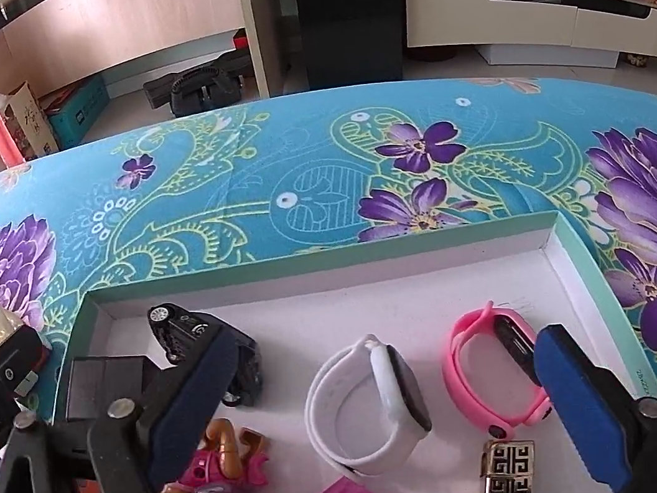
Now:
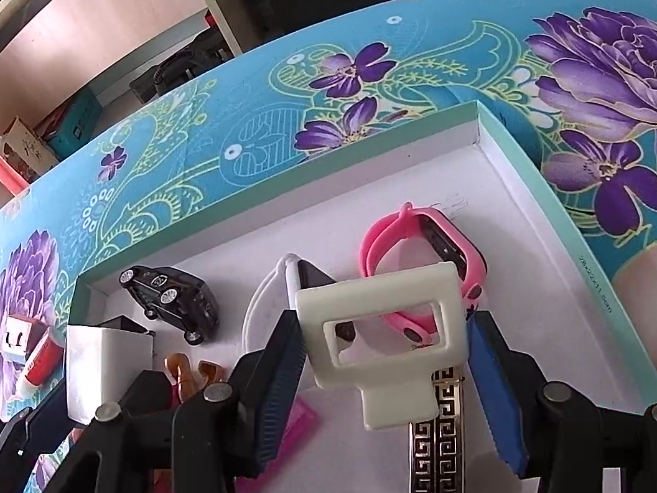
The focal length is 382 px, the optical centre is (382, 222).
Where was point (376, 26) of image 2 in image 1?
[444, 104]
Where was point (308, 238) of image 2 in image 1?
[373, 315]
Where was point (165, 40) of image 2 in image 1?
[189, 50]
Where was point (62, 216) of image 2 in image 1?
[66, 210]
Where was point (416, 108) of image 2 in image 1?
[486, 201]
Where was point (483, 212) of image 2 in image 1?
[547, 318]
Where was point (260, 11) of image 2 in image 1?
[288, 46]
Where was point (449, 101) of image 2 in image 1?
[518, 202]
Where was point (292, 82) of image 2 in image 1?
[357, 141]
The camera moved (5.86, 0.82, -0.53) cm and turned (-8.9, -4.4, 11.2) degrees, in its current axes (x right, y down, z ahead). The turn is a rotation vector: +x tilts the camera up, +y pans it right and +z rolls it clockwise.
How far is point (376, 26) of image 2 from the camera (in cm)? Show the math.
Match in image 1: (444, 104)
Lens distortion: too large to triangulate
Depth by eye ≈ 30.5 cm
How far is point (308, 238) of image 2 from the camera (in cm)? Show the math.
Match in image 1: (373, 315)
Lens distortion: small
Corrected for the turn = (373, 315) rotated by (8.9, 4.4, -11.2) degrees = (414, 252)
Disparity in x = 414 - 308 = 106 px
Pixels from centre = 414 - 382 = 32 px
Depth = (focal length * move right - pixels from centre * move ahead) / disparity = (382 * 5.86 - 32 * (-0.53)) / 106 = (2238.52 - (-16.96)) / 106 = 2255.48 / 106 = 21.3 cm
